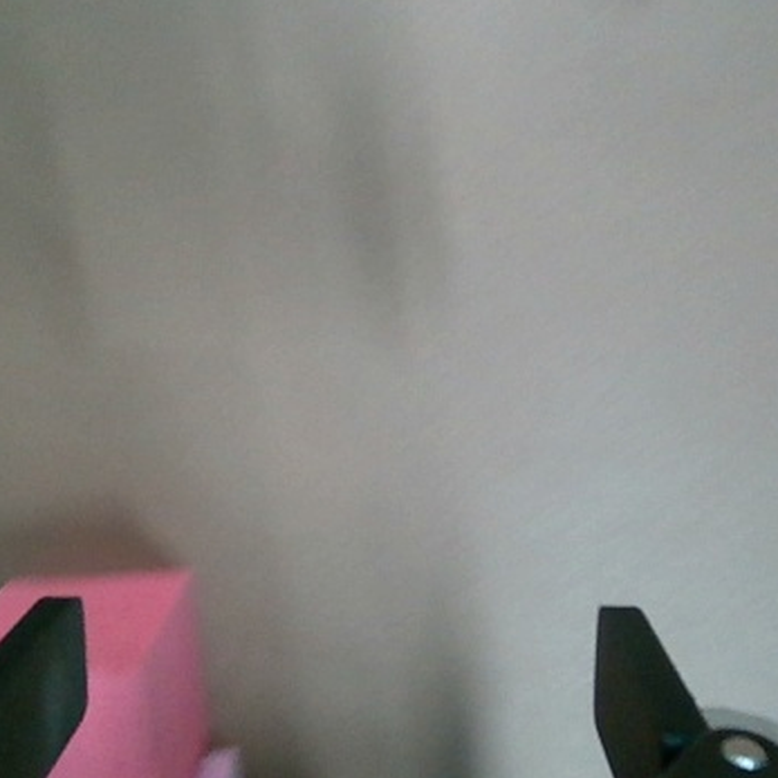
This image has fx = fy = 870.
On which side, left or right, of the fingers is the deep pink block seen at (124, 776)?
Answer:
left
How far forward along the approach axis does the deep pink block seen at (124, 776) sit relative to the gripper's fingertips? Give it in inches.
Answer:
1.6 in
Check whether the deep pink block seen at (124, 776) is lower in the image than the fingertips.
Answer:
yes
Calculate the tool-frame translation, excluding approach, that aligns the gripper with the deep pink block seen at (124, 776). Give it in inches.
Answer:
left 2.2 in; down 2.0 in
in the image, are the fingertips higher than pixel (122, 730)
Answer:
yes
